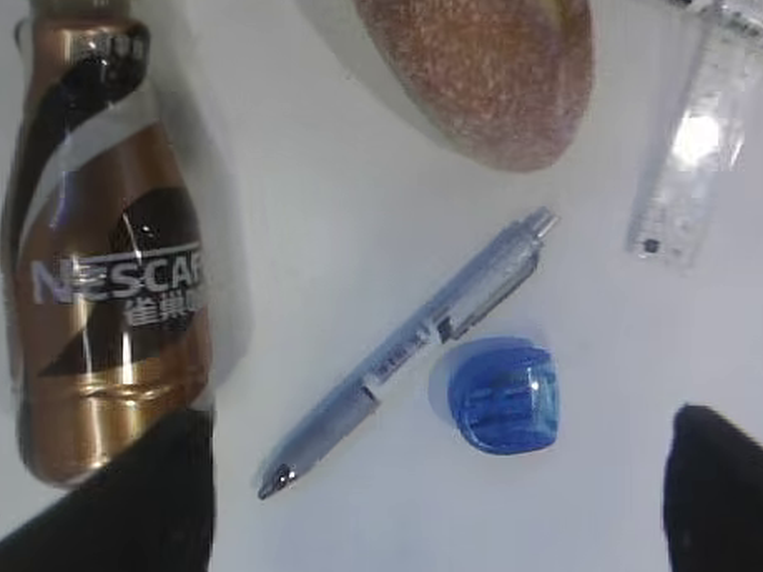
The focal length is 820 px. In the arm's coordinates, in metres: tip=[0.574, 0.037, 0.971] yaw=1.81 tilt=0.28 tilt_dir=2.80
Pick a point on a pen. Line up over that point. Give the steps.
Pen: pixel (409, 351)
Going straight down, the gripper lands at: (356, 273)
Gap right in the picture ≈ 0.018 m
Gap up in the picture ≈ -0.027 m
Picture right, in the arm's axes = (cos(yaw), sin(yaw)) = (cos(1.81), sin(1.81)) = (-0.237, 0.972)
Picture up, in the arm's axes = (-sin(yaw), cos(yaw)) = (-0.972, -0.237)
Move = gap right × picture right + gap up × picture up = 0.018 × (-0.237, 0.972) + (-0.027) × (-0.972, -0.237) = (0.022, 0.024) m
New position = tip + move = (0.574, 0.037) + (0.022, 0.024) = (0.596, 0.061) m
Length of the move = √(0.022² + 0.024²) = 0.033 m
Already lined up (within 0.02 m)? 0.033 ≥ 0.02, so no
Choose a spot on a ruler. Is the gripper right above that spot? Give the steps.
Ruler: pixel (725, 78)
Going straight down, the gripper lands at: (356, 273)
Gap right in the picture ≈ 0.135 m
Gap up in the picture ≈ 0.071 m
Picture right, in the arm's axes = (cos(yaw), sin(yaw)) = (cos(1.81), sin(1.81)) = (-0.237, 0.972)
Picture up, in the arm's axes = (-sin(yaw), cos(yaw)) = (-0.972, -0.237)
Move = gap right × picture right + gap up × picture up = 0.135 × (-0.237, 0.972) + 0.071 × (-0.972, -0.237) = (-0.101, 0.114) m
New position = tip + move = (0.574, 0.037) + (-0.101, 0.114) = (0.473, 0.151) m
Length of the move = √((-0.101)² + 0.114²) = 0.152 m
Lined up (within 0.02 m)? 0.152 ≥ 0.02, so no
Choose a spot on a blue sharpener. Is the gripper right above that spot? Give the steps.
Blue sharpener: pixel (501, 394)
Going straight down, the gripper lands at: (356, 273)
Gap right in the picture ≈ 0.050 m
Gap up in the picture ≈ -0.042 m
Picture right, in the arm's axes = (cos(yaw), sin(yaw)) = (cos(1.81), sin(1.81)) = (-0.237, 0.972)
Picture up, in the arm's axes = (-sin(yaw), cos(yaw)) = (-0.972, -0.237)
Move = gap right × picture right + gap up × picture up = 0.050 × (-0.237, 0.972) + (-0.042) × (-0.972, -0.237) = (0.029, 0.059) m
New position = tip + move = (0.574, 0.037) + (0.029, 0.059) = (0.603, 0.096) m
Length of the move = √(0.029² + 0.059²) = 0.066 m
Lined up (within 0.02 m)? 0.066 ≥ 0.02, so no
